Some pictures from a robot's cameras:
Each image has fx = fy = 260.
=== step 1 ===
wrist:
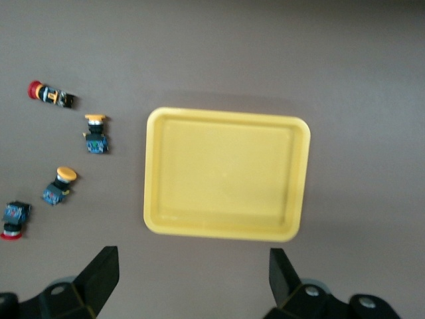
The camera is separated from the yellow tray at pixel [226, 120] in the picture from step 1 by 21 inches.
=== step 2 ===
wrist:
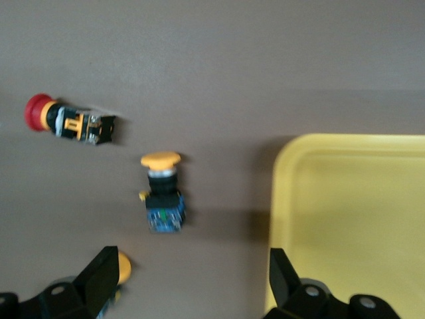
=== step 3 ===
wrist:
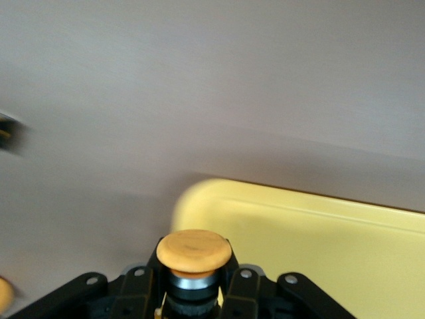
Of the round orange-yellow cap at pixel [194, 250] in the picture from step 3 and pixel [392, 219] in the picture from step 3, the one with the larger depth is pixel [392, 219] in the picture from step 3.
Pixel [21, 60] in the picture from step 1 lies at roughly 21 inches from the camera.
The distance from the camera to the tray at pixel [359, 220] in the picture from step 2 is 10 inches.
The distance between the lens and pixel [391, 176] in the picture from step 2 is 10 inches.
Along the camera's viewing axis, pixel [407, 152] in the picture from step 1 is 22 inches out.
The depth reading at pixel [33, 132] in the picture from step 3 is 9 inches.
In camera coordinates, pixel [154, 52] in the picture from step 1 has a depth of 21 inches.
